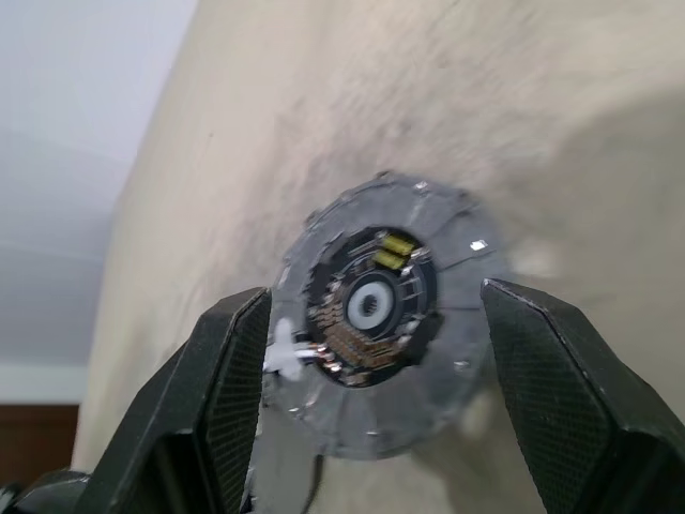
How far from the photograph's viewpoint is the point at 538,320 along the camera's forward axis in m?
0.078

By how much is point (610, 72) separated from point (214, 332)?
0.106 meters

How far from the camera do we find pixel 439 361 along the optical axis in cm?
11.4

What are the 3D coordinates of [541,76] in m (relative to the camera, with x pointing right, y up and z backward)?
(0.055, 0.049, -0.114)

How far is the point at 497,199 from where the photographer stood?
0.116 m

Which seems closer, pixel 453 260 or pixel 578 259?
pixel 578 259

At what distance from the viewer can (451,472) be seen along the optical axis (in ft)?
0.359

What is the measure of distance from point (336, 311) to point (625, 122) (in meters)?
0.096

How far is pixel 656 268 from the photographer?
0.270 feet

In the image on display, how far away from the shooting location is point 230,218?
29.6cm

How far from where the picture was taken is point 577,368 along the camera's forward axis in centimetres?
6.6

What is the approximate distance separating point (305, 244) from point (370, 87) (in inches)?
3.01

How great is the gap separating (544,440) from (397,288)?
64 mm

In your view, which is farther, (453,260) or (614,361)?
(453,260)

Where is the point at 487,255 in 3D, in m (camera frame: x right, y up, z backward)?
(0.040, 0.000, -0.114)

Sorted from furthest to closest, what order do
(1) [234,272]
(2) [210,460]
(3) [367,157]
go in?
(1) [234,272] > (3) [367,157] > (2) [210,460]

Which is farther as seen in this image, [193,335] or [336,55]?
[336,55]

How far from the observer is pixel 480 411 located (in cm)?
10.5

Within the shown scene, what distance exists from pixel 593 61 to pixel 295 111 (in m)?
0.166

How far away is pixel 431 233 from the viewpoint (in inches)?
5.10

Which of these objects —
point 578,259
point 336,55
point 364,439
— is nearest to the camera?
point 578,259

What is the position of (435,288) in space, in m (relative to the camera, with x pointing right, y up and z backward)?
(0.028, -0.009, -0.123)

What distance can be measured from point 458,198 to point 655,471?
8.3 cm
